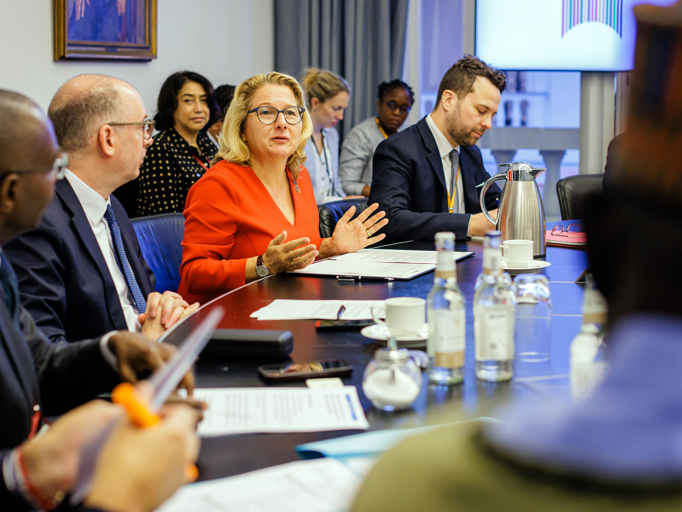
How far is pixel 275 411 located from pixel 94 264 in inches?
37.8

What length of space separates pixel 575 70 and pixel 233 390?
411 cm

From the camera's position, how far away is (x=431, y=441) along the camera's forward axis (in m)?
0.44

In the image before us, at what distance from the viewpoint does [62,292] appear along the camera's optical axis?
166 cm

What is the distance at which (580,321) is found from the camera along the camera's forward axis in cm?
148

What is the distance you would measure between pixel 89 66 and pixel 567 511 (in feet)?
12.2

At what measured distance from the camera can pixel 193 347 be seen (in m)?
0.61

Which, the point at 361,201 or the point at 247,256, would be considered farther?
the point at 361,201

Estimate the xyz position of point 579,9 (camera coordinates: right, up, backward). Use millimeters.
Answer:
(1521, 1571, -4475)

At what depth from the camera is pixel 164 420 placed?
0.60 meters

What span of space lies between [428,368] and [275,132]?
143 centimetres

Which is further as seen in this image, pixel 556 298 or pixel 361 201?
pixel 361 201

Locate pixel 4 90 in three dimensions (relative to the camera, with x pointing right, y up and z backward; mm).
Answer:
(-517, 254, -1060)

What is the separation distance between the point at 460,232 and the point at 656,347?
224 cm

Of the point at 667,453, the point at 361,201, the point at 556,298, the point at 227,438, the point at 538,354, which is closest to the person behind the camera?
the point at 667,453

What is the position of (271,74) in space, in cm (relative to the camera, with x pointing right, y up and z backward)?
(-25, 65, -249)

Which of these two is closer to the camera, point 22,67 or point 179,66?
point 22,67

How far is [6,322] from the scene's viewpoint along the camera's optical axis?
3.36ft

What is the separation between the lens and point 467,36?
4947mm

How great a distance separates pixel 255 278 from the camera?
2080mm

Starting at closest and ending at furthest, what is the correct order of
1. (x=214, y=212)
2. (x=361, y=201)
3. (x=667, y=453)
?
(x=667, y=453) < (x=214, y=212) < (x=361, y=201)

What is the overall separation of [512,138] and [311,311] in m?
4.09

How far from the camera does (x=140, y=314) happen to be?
1.94 m
